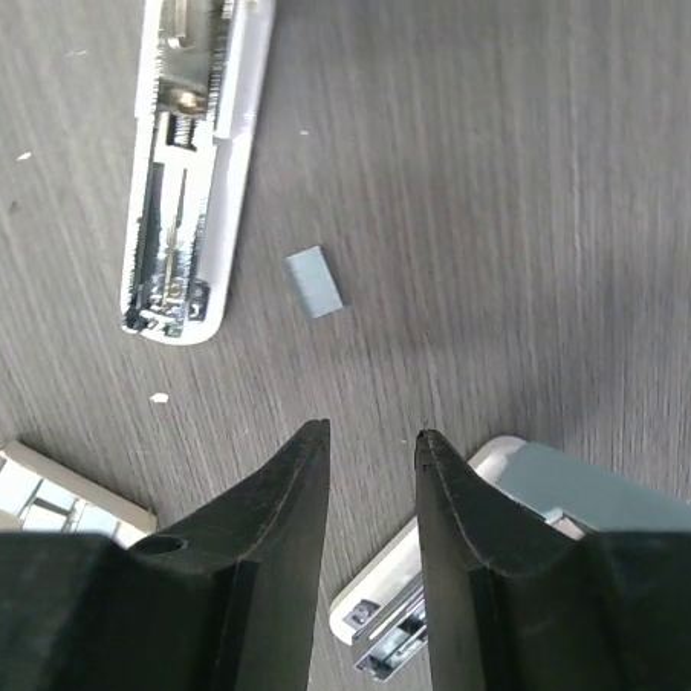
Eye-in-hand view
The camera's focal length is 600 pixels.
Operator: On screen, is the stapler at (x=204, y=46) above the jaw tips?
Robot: yes
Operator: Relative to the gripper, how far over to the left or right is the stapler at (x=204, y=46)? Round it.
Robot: 4 centimeters to the left
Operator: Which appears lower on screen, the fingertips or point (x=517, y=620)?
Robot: point (x=517, y=620)
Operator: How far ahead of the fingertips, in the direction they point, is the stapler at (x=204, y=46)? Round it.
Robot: approximately 6 centimeters
